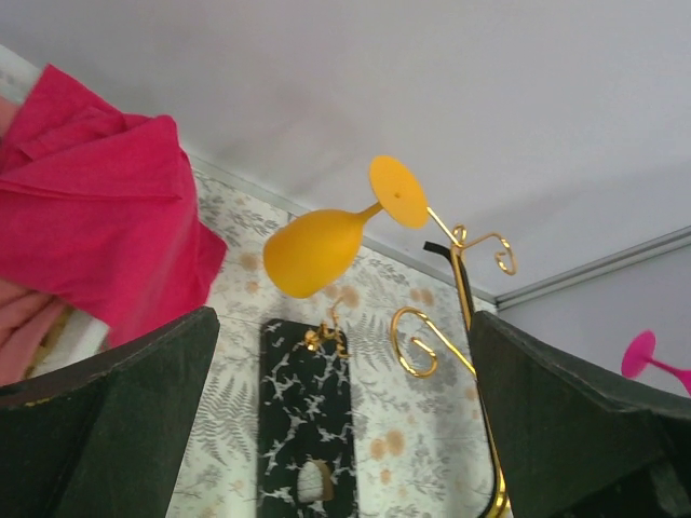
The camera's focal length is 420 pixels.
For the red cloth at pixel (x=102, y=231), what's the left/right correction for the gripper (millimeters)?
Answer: Something like 217 millimeters left.
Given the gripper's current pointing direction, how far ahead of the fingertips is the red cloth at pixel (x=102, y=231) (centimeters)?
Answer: About 18.1 centimeters, forward only.
